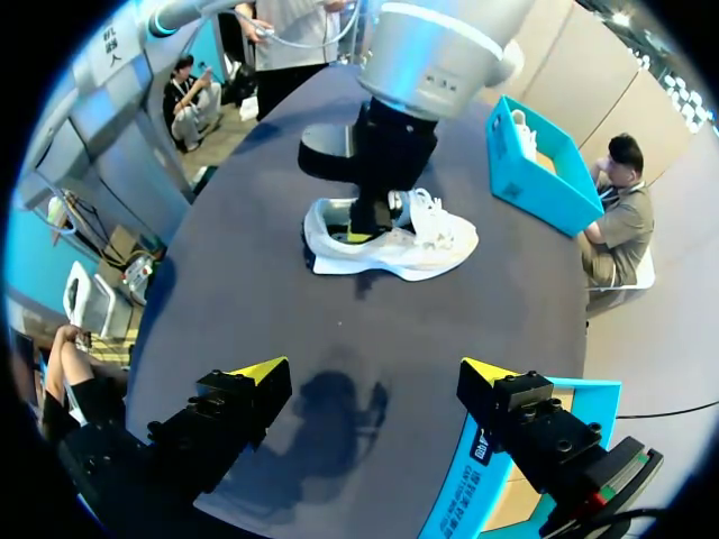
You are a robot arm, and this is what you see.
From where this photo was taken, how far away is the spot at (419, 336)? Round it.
Around 36 centimetres.
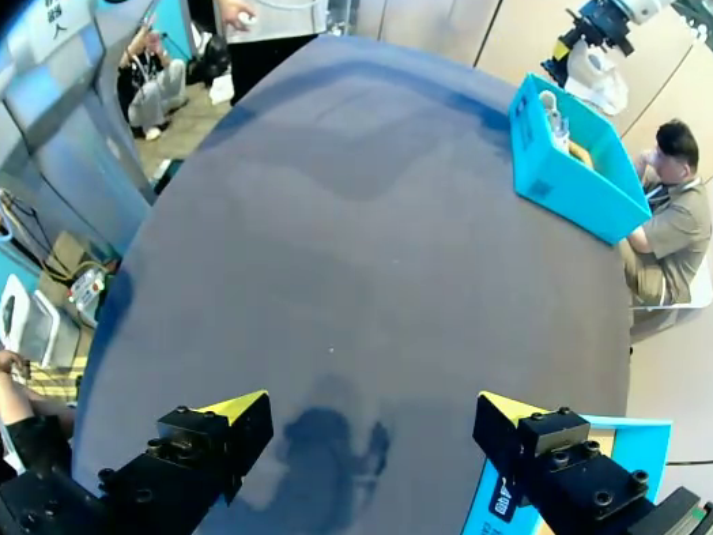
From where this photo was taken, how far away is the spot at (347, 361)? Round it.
Around 35 centimetres.
